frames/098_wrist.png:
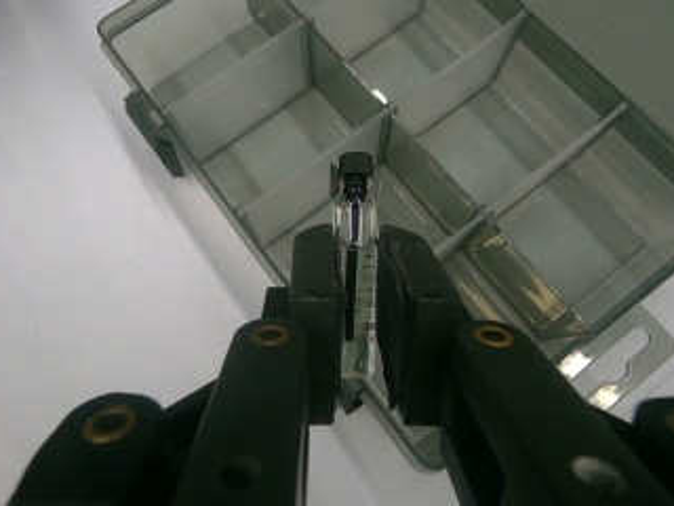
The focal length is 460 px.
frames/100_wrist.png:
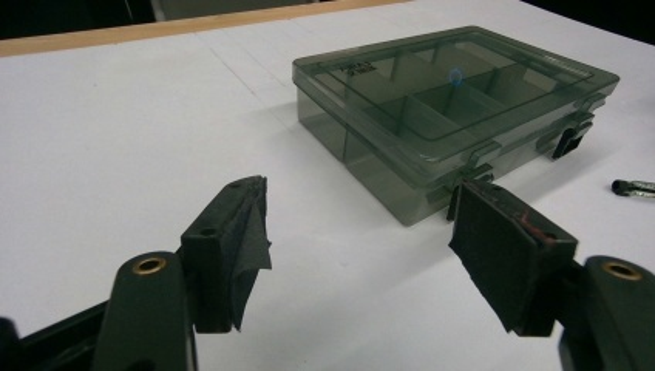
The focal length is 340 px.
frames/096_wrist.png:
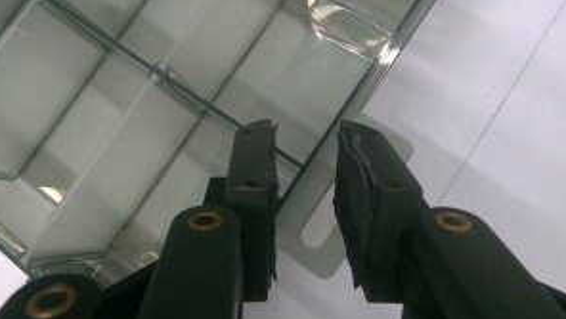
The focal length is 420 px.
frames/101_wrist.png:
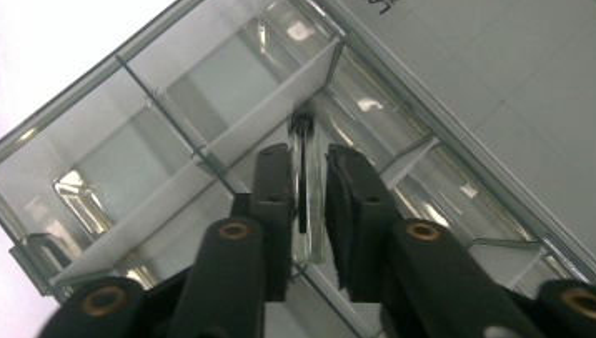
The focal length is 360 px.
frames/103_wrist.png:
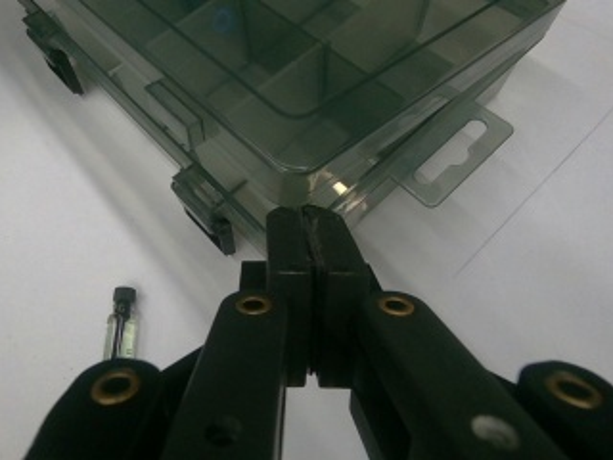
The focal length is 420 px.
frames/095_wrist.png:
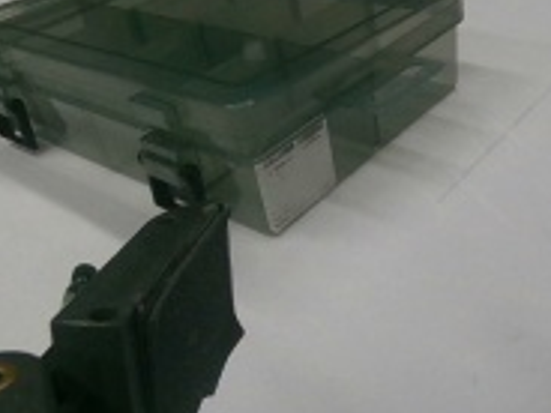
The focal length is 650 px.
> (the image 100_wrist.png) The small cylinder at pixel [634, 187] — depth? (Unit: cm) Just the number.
31.3
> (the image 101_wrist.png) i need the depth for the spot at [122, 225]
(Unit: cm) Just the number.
11.5
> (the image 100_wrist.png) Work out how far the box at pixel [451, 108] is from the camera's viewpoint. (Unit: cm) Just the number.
35.5
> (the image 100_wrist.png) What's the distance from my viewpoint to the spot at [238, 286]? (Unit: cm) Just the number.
8.0
